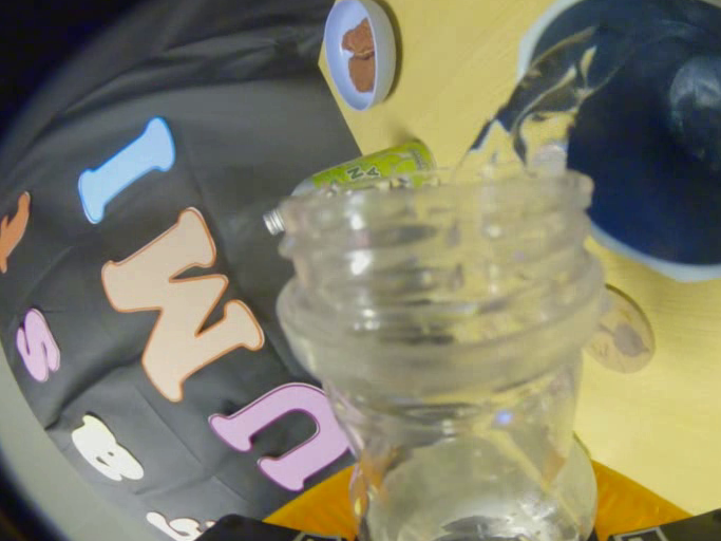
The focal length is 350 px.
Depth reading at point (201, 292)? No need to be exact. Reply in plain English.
71 cm.
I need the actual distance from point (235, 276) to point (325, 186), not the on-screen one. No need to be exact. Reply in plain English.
They're about 46 cm apart.
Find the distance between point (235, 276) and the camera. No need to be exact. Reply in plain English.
About 72 cm from the camera.
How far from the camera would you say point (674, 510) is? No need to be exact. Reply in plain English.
4 cm or so.
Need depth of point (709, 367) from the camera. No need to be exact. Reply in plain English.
13 cm, roughly.
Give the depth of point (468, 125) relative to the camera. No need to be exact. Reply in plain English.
Roughly 29 cm.
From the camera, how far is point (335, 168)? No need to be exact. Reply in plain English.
Somewhere near 35 cm.
